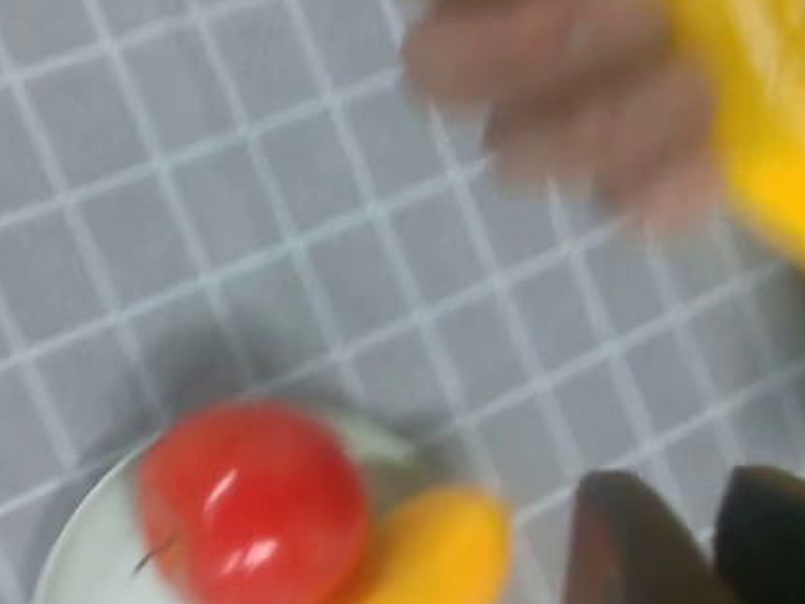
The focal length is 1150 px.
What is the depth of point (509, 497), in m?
0.502
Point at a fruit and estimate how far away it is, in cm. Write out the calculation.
Pixel: (249, 491)
Opposite edges: (164, 572), (342, 449)
Size in pixels = √((342 − 164)² + (572 − 449)²) = 216 px
Physical size ≈ 7.5 cm
Depth = focal length × physical size ÷ size in pixels = 1150 × 7.5 ÷ 216 = 39.9 cm
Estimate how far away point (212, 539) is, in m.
0.388
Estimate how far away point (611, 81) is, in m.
0.194
